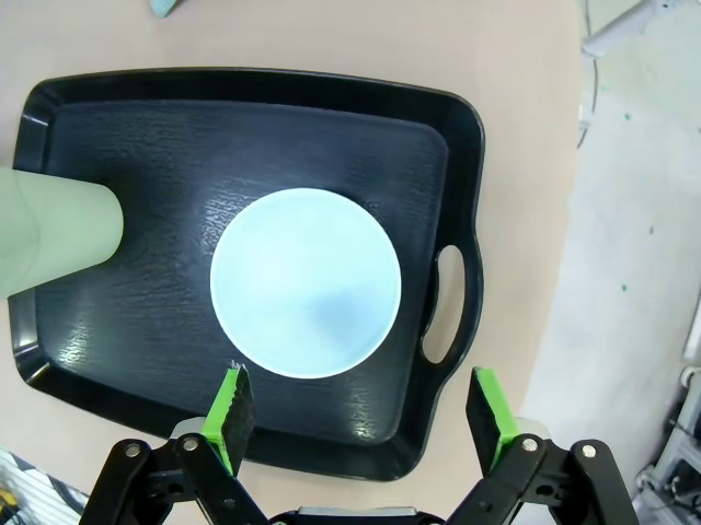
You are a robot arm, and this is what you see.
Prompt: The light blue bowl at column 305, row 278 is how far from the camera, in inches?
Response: ~9.2 in

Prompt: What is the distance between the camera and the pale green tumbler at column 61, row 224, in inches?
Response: ~8.0 in

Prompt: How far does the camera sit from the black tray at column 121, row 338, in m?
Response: ~0.293 m

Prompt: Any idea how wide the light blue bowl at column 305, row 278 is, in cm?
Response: ~11.2 cm

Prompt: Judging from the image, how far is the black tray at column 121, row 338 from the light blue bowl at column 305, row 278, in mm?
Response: ~186 mm

